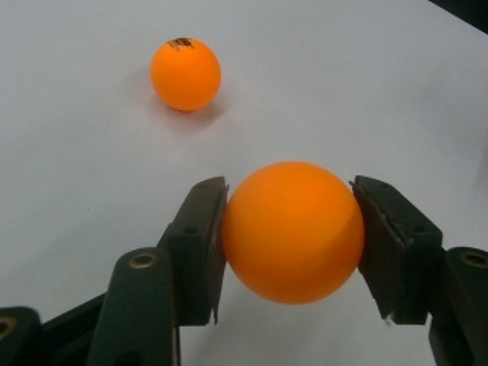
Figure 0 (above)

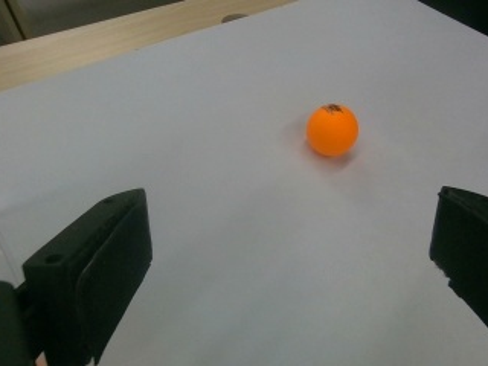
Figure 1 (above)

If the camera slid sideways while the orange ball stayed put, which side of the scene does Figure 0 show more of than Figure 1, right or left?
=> right
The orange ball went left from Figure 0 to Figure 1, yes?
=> no
